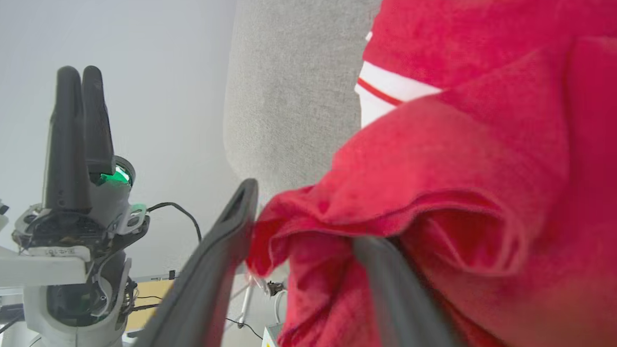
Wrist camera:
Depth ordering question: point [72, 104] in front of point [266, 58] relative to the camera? yes
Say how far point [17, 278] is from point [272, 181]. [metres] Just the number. 0.205
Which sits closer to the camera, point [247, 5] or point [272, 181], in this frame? point [272, 181]
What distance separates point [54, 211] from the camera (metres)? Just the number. 0.149
